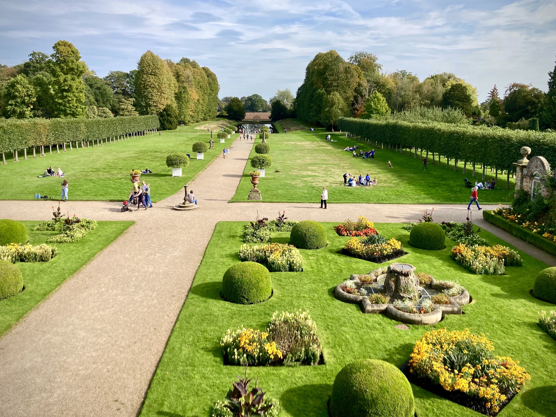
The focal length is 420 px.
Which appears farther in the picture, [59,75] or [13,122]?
[59,75]

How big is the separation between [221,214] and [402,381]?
17.5m

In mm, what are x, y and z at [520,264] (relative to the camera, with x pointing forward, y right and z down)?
(16055, 9363, 2169)

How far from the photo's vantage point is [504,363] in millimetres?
8831

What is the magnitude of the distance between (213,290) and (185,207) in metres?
12.2

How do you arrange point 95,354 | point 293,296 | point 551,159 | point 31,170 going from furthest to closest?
point 31,170
point 551,159
point 293,296
point 95,354

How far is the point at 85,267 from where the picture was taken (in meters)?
15.5

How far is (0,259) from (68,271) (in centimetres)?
267

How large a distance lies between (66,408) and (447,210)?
2301cm

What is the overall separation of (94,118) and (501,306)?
6905 cm

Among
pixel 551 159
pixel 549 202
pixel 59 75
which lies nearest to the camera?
pixel 549 202

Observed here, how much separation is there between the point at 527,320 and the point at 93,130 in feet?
207

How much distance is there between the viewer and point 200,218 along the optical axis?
23009 mm

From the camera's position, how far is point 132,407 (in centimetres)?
809

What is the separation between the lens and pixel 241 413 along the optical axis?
7.18 m

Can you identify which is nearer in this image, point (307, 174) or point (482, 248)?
point (482, 248)

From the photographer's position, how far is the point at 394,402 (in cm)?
713

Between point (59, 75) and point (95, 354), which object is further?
point (59, 75)

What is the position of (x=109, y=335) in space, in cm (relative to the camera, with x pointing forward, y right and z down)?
(1072, -431, 325)

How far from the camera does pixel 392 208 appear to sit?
1024 inches

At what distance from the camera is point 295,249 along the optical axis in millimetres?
16510

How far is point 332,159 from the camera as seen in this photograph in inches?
2024

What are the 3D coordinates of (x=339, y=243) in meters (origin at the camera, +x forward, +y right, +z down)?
(18.55, 2.72, 1.54)
